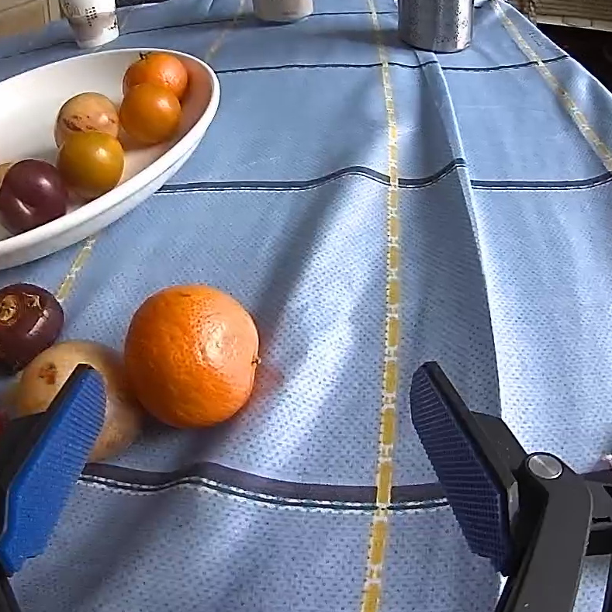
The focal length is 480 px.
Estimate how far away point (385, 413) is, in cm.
15.2
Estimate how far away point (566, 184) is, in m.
0.227
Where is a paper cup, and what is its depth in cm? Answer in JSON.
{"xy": [86, 0], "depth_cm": 46.9}
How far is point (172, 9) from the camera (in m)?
0.556
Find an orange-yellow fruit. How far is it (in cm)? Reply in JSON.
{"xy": [155, 67], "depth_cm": 29.8}
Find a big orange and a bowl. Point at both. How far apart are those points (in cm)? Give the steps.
Big orange: at (189, 350), depth ≈ 13.6 cm
Bowl: at (13, 112), depth ≈ 35.5 cm
Difference in the image plane ≈ 23.6 cm
Depth difference = 35.5 − 13.6 = 21.9 cm
Straight-line distance = √(difference in the image plane² + depth difference²) = √(23.6² + 21.9²) = 32.2 cm
